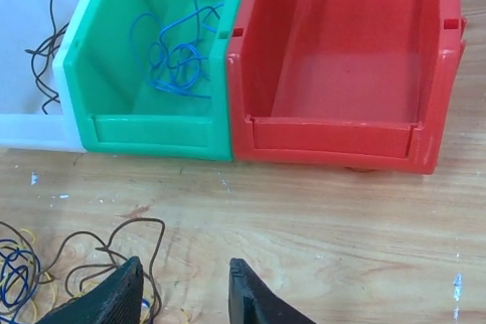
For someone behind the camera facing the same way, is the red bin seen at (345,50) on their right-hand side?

Yes.

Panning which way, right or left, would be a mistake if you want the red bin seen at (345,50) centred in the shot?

Left.

